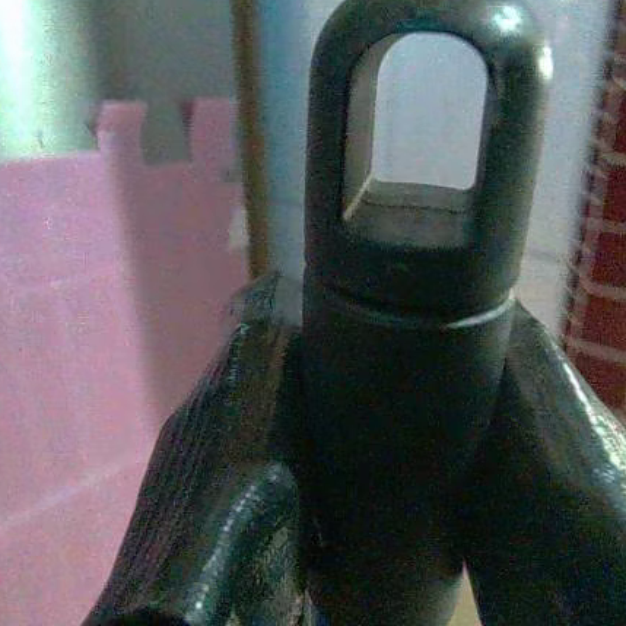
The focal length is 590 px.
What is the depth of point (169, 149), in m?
0.424
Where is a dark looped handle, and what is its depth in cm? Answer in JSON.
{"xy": [434, 250], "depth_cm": 5.7}
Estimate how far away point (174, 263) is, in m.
0.443
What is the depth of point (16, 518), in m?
0.380
